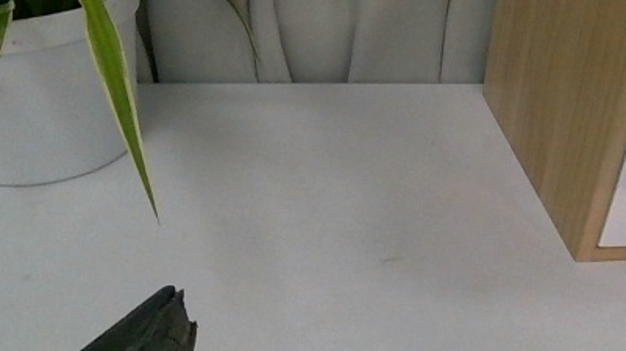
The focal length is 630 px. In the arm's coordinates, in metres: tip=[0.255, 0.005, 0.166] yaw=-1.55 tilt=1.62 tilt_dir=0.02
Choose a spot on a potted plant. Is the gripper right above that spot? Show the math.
Potted plant: at (13, 70)
Going straight down, the gripper lands: below the picture
Offset right in the picture ≈ -0.246 m
Offset up in the picture ≈ 0.311 m
Picture right, in the arm's axes = (cos(yaw), sin(yaw)) = (cos(-1.55), sin(-1.55)) = (0.021, -1.000)
Picture up, in the arm's axes = (-sin(yaw), cos(yaw)) = (1.000, 0.021)
Move = offset right · picture right + offset up · picture up = -0.246 · (0.021, -1.000) + 0.311 · (1.000, 0.021) = (0.306, 0.253) m
Target = tip + move = (0.255, 0.005) + (0.306, 0.253) = (0.561, 0.258) m
Distance to move = √(0.306² + 0.253²) = 0.397 m
Lined up (within 0.02 m)? 0.397 ≥ 0.02, so no
